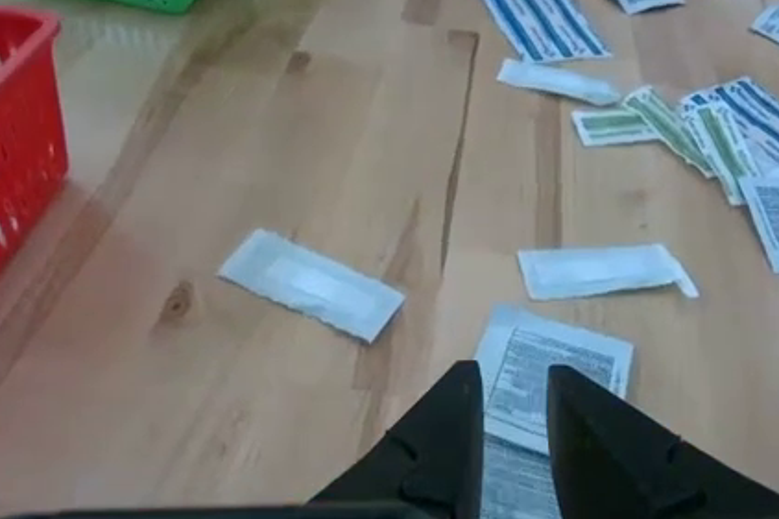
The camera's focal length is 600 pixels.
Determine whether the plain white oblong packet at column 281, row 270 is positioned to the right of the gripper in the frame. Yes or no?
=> No.
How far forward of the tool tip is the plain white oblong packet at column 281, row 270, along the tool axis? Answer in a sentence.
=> The remaining forward travel before the fingers are even with the plain white oblong packet at column 281, row 270 is 9.8 centimeters.
